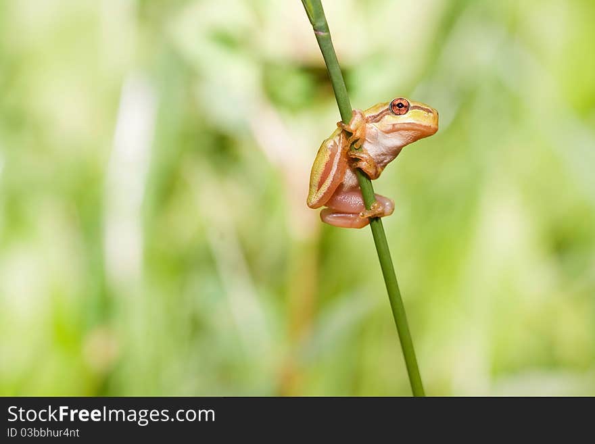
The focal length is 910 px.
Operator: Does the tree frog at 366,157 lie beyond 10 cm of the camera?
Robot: yes
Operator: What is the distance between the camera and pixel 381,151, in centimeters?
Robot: 19.4 cm
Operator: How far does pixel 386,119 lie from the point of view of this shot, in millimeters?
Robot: 197 mm
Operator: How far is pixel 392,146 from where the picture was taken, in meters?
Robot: 0.196 m
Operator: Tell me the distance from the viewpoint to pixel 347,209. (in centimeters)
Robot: 20.6 cm
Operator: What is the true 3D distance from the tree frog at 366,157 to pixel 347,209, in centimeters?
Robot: 2.5 cm
